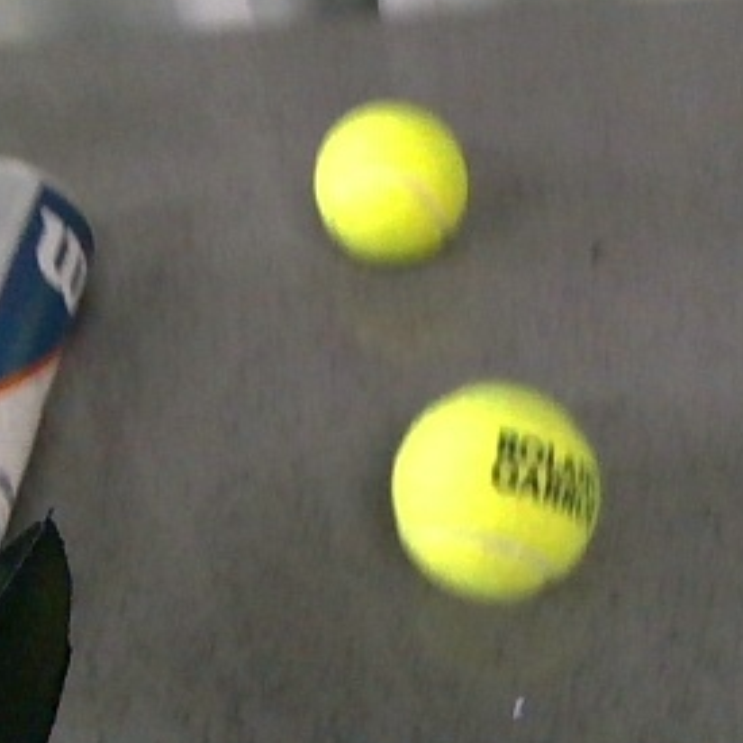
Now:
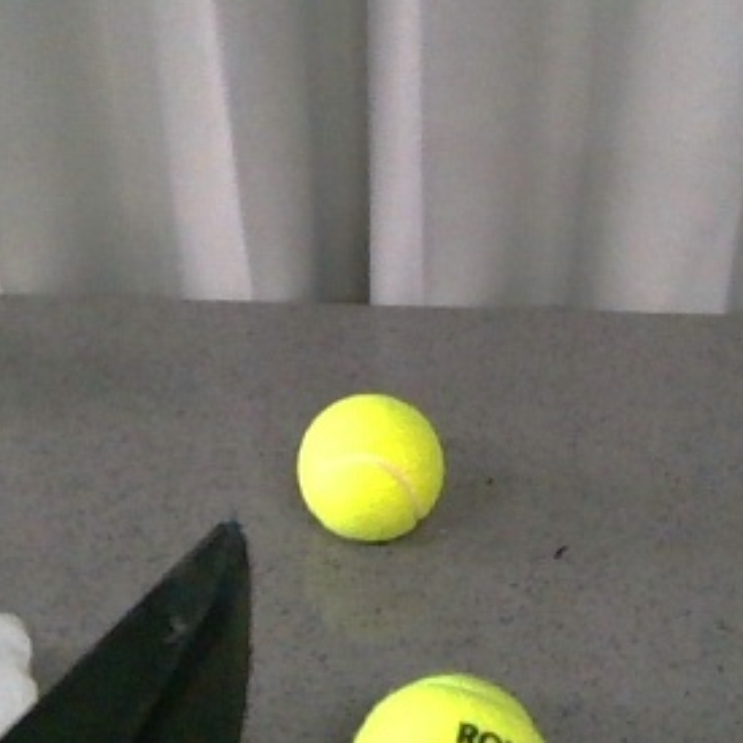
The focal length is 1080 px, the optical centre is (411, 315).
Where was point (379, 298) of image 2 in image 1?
[387, 6]
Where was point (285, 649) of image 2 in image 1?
[322, 375]
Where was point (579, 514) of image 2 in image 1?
[614, 212]
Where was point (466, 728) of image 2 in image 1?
[506, 434]
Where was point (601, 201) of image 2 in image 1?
out of view
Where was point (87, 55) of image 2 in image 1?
out of view
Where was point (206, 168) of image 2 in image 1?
out of view
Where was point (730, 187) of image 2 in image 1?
out of view
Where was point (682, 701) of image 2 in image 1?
[729, 389]
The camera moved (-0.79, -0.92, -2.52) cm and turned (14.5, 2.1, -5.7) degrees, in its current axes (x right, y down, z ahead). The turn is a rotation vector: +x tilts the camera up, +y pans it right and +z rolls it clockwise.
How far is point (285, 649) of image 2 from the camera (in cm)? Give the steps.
In image 1: (322, 375)
Lens distortion: small
Without the rotation = (322, 375) rotated by (-14.5, -2.1, 5.7) degrees = (257, 648)
Shift in x = 257 - 285 = -28 px
Pixels from centre = 257 - 411 = -154 px
Depth = (focal length * move right - pixels from centre * move ahead) / shift = (1080 * (-0.79) - (-154) * (-2.52)) / (-28) = (-853.2 - 388.08) / (-28) = -1241.28 / (-28) = 44.3 cm
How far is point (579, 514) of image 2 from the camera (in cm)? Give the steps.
In image 1: (614, 212)
Lens distortion: small
Without the rotation = (614, 212) rotated by (-14.5, -2.1, 5.7) degrees = (571, 505)
Shift in y = 505 - 514 = -9 px, too small to triangulate
Depth: about 52.4 cm
